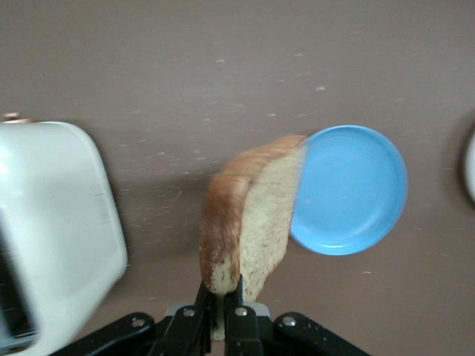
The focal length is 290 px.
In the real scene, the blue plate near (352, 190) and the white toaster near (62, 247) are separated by 38.4 cm, point to point.
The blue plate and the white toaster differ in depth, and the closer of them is the white toaster.
